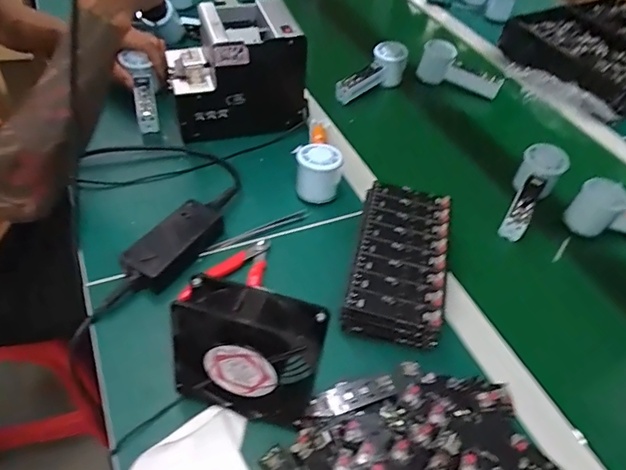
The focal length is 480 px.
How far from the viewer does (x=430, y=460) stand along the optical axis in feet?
1.197

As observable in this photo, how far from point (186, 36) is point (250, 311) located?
0.724m

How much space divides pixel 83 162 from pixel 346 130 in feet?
1.655

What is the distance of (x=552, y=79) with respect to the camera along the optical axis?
2.818 feet

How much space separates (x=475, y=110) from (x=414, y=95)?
0.126 metres

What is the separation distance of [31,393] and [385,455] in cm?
94.8

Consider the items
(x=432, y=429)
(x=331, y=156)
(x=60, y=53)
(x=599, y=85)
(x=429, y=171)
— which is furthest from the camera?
(x=429, y=171)

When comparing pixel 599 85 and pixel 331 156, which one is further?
pixel 599 85

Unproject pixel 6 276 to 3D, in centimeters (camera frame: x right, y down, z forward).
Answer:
(-48.6, 6.6, 75.6)

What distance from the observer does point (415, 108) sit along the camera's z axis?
36.35 inches

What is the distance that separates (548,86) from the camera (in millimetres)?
861

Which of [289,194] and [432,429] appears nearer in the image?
[432,429]

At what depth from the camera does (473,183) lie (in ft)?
3.335

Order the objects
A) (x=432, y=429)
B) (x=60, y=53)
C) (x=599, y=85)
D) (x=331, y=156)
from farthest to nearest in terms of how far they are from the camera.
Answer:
(x=599, y=85), (x=331, y=156), (x=60, y=53), (x=432, y=429)

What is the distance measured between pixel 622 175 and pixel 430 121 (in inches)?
13.86

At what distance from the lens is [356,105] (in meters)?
0.893

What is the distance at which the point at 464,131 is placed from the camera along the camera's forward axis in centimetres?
95.2

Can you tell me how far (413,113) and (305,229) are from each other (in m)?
0.449

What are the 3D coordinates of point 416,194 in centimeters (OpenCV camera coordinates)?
(12.9, -5.0, 59.3)

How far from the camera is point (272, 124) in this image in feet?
2.309

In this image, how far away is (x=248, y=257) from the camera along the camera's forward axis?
1.787 ft

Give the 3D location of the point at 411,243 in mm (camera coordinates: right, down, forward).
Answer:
(111, 10, 533)

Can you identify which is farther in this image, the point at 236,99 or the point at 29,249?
the point at 29,249
